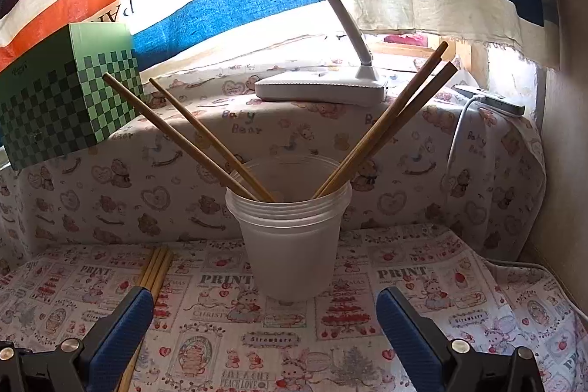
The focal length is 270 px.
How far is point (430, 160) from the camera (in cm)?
24.2
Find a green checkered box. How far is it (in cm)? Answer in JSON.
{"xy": [53, 105], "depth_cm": 19.5}
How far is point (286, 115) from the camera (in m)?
0.232
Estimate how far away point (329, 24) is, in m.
0.254
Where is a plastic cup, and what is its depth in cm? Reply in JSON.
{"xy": [291, 238], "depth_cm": 18.1}
